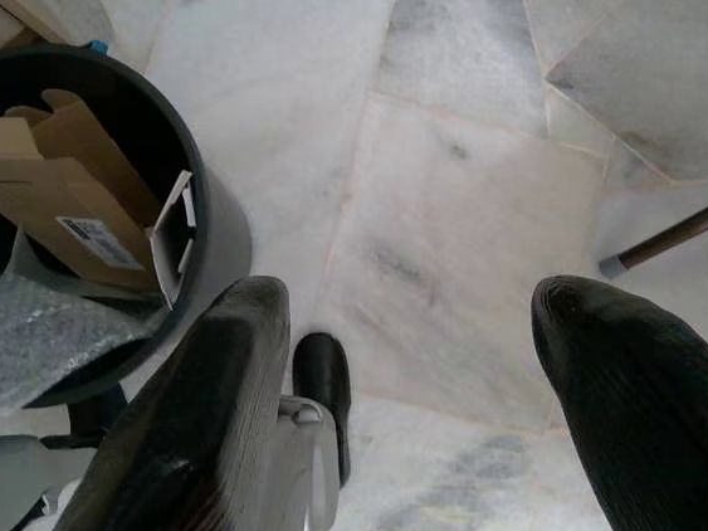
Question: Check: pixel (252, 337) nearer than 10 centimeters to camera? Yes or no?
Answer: yes

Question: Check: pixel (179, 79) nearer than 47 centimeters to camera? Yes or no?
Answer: no

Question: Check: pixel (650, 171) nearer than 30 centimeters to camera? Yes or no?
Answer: no

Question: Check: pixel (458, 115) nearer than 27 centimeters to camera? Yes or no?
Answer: no

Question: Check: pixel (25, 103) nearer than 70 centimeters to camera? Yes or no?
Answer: yes

